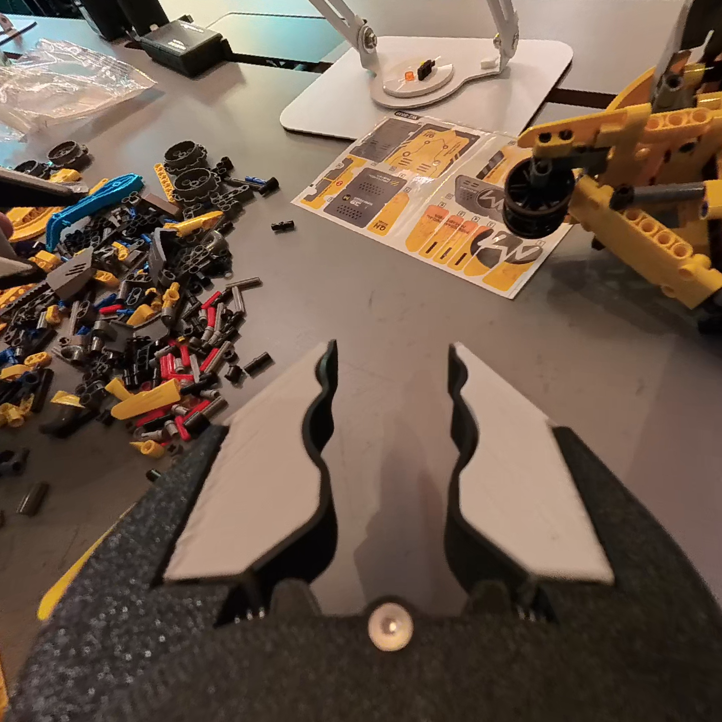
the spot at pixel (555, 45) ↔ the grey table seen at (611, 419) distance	345mm
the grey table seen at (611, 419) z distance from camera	157mm
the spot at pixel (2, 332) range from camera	314mm
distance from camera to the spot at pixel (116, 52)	617mm
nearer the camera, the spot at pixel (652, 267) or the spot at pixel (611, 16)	the spot at pixel (652, 267)
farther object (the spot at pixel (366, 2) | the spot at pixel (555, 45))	the spot at pixel (366, 2)
